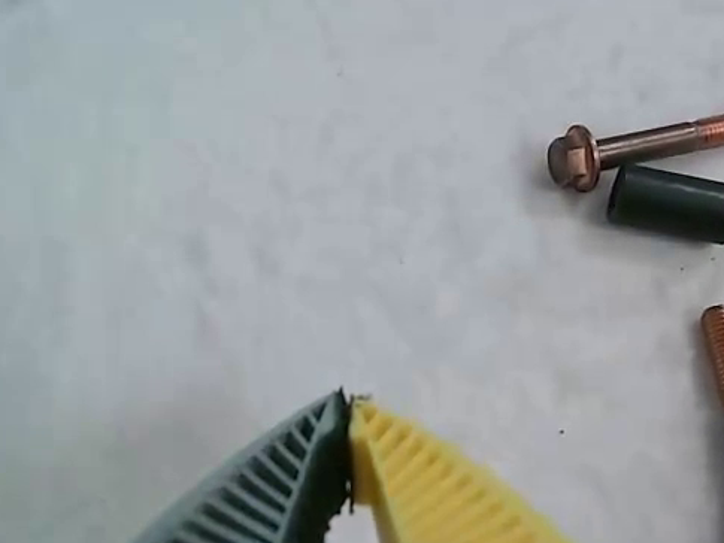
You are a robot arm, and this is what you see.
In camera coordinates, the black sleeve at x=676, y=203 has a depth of 0.195 m.
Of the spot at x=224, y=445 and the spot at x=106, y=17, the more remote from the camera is the spot at x=106, y=17.
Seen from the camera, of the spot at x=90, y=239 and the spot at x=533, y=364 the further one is the spot at x=90, y=239.
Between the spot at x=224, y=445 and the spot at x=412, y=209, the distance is 0.093 m.
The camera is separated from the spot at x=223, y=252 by 0.215 m.
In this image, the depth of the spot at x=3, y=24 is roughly 0.284 m.
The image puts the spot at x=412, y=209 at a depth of 0.218 m.
